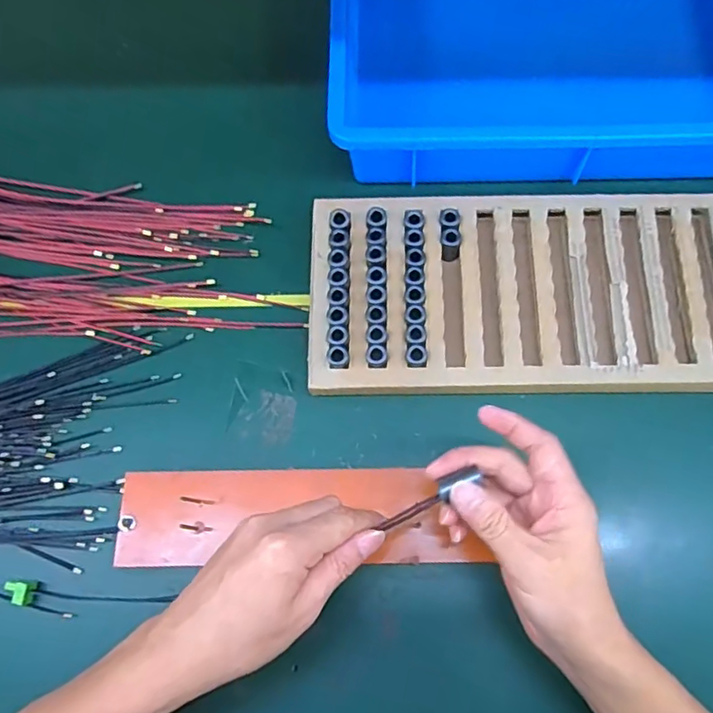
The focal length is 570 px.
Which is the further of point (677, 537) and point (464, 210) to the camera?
point (464, 210)

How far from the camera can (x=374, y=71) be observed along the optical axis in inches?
22.75

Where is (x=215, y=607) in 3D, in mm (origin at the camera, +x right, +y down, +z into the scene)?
(-76, 139, 311)

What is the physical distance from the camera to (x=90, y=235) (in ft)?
1.785

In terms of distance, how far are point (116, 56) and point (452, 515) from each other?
630 mm

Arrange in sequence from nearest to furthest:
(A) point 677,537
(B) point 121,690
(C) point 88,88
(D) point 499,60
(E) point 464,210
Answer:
(B) point 121,690
(A) point 677,537
(E) point 464,210
(D) point 499,60
(C) point 88,88

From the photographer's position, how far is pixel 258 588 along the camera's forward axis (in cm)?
30.9

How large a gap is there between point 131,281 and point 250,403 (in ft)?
0.503

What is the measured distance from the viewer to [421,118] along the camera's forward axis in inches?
22.49

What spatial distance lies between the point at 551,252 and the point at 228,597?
1.198ft

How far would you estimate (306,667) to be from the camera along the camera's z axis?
1.320ft

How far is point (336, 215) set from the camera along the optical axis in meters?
0.493

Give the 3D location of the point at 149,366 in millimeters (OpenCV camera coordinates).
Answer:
(-169, 11, 494)

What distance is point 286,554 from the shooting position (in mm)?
313

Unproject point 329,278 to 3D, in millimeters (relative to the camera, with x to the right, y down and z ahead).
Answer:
(-20, -62, 479)

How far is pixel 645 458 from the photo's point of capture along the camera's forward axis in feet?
1.386

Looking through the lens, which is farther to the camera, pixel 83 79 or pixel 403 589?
pixel 83 79

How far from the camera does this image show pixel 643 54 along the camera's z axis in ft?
1.886

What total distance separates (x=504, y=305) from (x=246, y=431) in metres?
0.236

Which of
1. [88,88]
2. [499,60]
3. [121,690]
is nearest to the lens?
[121,690]

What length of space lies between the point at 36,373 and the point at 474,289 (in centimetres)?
36.8

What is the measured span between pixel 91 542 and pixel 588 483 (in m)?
0.385
